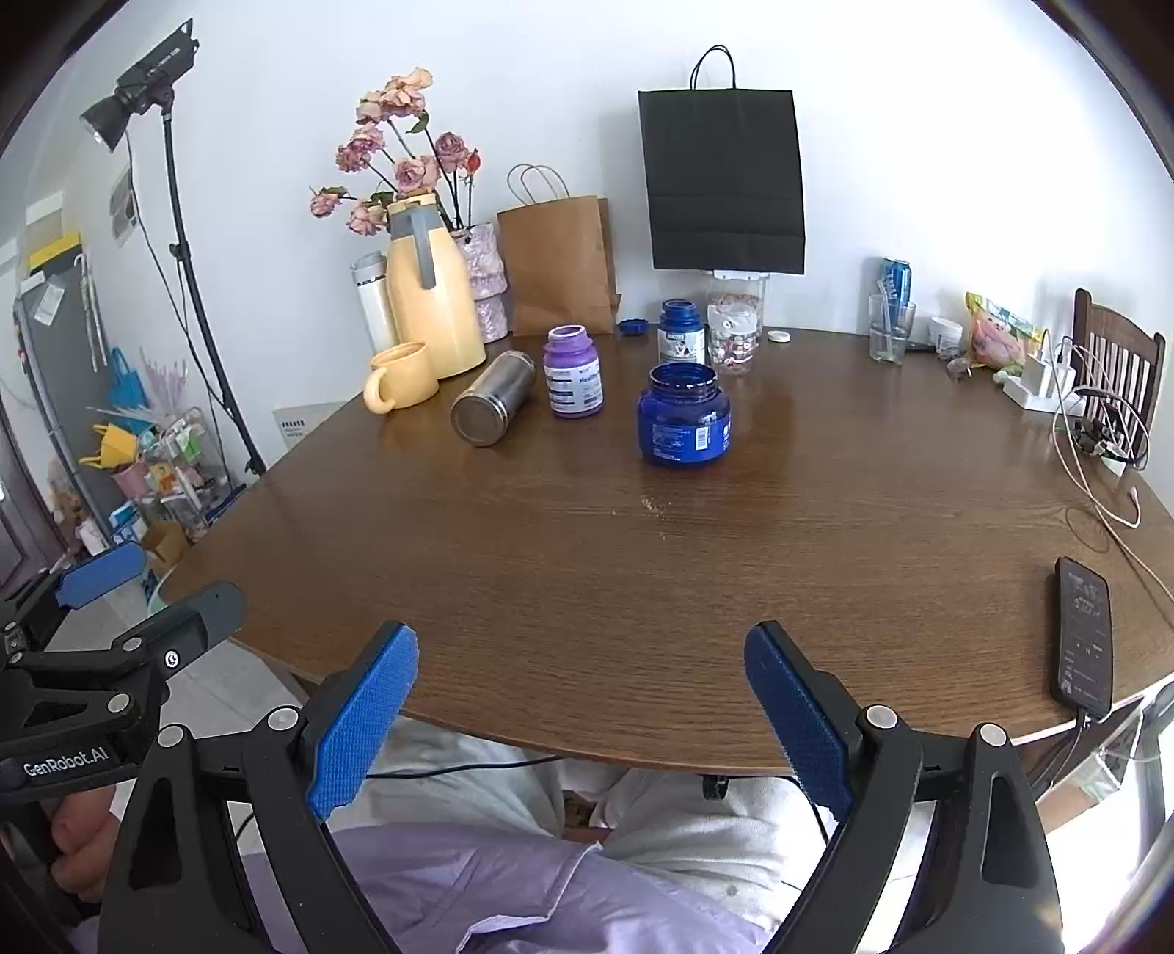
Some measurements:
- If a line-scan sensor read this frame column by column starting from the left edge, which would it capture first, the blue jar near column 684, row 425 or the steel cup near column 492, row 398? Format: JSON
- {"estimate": "the steel cup"}
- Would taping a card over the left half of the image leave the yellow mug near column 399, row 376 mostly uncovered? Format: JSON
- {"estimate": "no"}
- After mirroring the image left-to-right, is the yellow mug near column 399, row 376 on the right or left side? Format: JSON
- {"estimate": "right"}
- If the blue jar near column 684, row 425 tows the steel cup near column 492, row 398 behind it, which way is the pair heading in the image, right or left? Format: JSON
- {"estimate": "right"}
